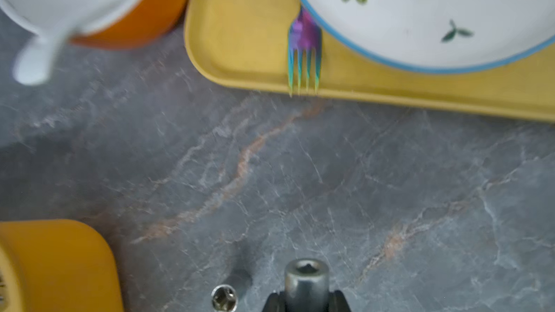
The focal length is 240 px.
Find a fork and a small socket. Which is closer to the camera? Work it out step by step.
Fork: at (304, 36), depth ≈ 16.3 cm
Small socket: at (224, 299), depth ≈ 14.0 cm
Compare the depths: 14.0 < 16.3
Closer to the camera: small socket
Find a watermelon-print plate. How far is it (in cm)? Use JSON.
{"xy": [449, 14], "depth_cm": 14.7}
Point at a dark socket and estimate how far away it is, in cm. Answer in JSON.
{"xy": [306, 280], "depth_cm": 8.3}
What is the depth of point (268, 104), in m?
0.169
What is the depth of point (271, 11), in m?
0.169
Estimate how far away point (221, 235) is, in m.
0.166
